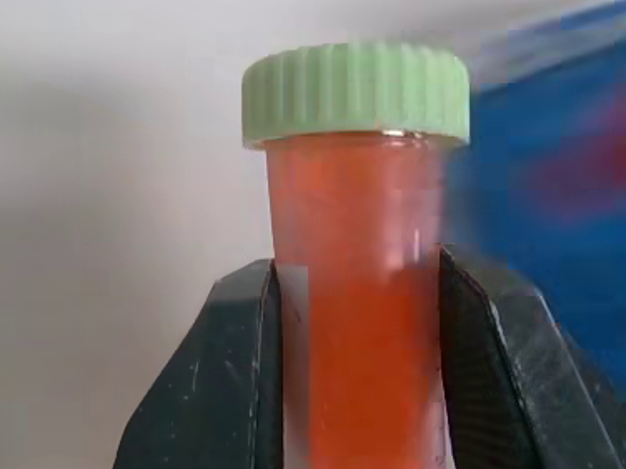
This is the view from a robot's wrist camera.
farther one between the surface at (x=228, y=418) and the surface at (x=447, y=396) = surface at (x=447, y=396)
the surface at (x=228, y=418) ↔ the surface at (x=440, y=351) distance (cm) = 3.6
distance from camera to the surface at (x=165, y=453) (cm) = 6.2
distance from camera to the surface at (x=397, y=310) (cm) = 8.5
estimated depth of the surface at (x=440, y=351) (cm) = 9.0
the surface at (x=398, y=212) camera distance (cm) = 8.5
